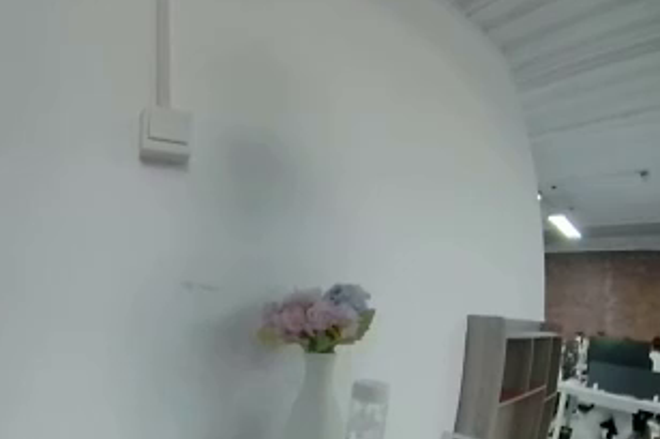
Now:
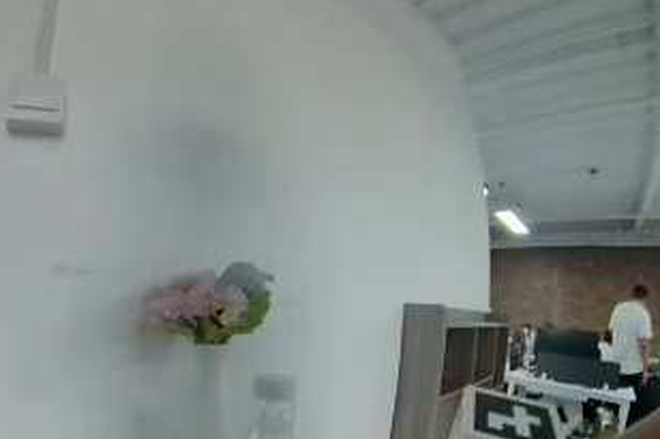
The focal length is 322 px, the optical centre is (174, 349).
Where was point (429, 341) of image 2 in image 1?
[490, 351]
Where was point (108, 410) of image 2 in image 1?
[221, 410]
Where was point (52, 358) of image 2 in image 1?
[177, 364]
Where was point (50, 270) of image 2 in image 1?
[177, 286]
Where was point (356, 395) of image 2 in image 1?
[423, 400]
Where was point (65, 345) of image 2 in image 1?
[188, 352]
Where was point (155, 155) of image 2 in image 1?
[261, 183]
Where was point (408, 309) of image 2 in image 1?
[471, 320]
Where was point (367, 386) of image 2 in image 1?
[433, 392]
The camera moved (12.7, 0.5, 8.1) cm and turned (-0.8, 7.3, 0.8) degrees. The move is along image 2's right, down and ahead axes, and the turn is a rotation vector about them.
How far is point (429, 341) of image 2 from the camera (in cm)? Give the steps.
Same point in image 1: (490, 351)
Lens distortion: too large to triangulate
Depth ≈ 81.9 cm
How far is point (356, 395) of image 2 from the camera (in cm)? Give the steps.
Same point in image 1: (423, 400)
Lens distortion: too large to triangulate
Depth ≈ 81.9 cm
